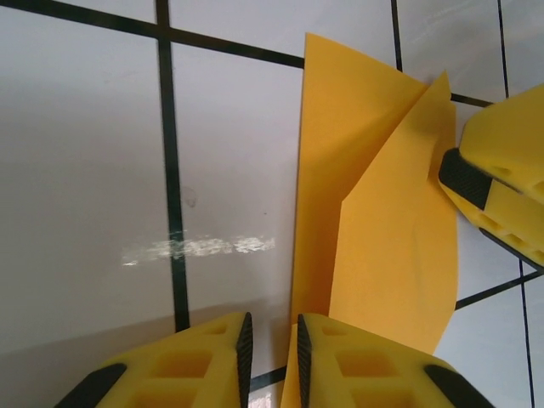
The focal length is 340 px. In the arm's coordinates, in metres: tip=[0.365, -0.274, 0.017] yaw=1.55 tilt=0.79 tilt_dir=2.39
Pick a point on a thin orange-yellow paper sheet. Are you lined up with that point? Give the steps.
Thin orange-yellow paper sheet: pixel (376, 237)
Going straight down, the gripper lands at: (260, 322)
Offset right in the picture ≈ 0.050 m
Offset up in the picture ≈ 0.025 m
Picture right, in the arm's axes = (cos(yaw), sin(yaw)) = (cos(1.55), sin(1.55)) = (0.021, 1.000)
Picture up, in the arm's axes = (-sin(yaw), cos(yaw)) = (-1.000, 0.021)
Move = offset right × picture right + offset up × picture up = 0.050 × (0.021, 1.000) + 0.025 × (-1.000, 0.021) = (-0.024, 0.051) m
Goal = tip + move = (0.365, -0.274) + (-0.024, 0.051) = (0.341, -0.223) m
Length of the move = √((-0.024)² + 0.051²) = 0.056 m
Lined up (within 0.02 m)? 0.056 ≥ 0.02, so no
